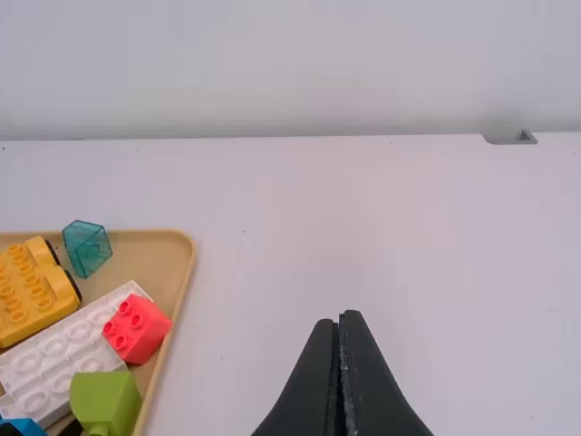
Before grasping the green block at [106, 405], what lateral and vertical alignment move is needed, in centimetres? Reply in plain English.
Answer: 12.4 cm to the left and 13.9 cm down in the gripper's own frame.
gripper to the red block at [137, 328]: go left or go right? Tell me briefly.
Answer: That's left.
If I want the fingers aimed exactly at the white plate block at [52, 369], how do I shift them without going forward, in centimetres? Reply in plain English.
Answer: 17.6 cm to the left and 15.1 cm down to line up with the white plate block at [52, 369].
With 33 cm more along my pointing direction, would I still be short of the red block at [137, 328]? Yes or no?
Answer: No
